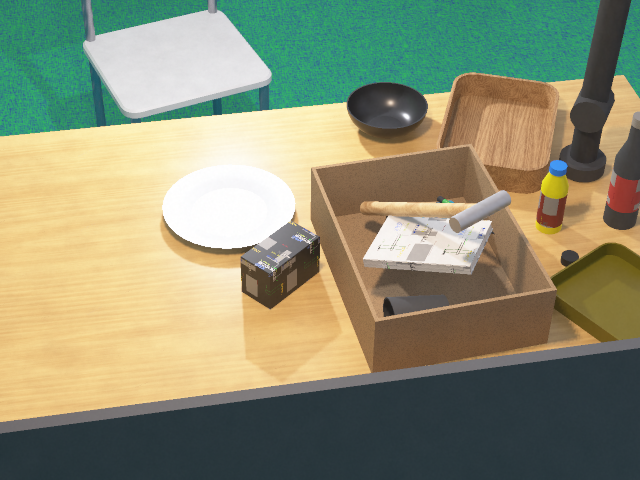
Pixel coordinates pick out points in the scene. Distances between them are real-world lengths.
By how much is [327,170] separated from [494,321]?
431 mm

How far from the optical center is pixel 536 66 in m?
4.39

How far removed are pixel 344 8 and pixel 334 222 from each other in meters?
2.71

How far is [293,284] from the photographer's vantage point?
213.3 cm

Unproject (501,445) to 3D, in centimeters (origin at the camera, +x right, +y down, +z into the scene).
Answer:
(27.2, 30.8, 187.6)

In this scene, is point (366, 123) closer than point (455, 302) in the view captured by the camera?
No

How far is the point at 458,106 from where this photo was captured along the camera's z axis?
8.423 feet

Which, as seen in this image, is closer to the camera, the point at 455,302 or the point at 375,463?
the point at 375,463

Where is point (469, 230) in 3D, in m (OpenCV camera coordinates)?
(0.247, -0.016, 2.072)

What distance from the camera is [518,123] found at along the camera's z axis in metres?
2.52

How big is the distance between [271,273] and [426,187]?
399 mm

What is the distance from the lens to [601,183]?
7.821 ft

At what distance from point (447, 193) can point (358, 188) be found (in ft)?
0.59

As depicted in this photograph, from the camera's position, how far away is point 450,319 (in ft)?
6.44

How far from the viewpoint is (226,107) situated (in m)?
4.18

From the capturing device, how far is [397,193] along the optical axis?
2.30 m

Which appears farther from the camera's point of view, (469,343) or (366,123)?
(366,123)
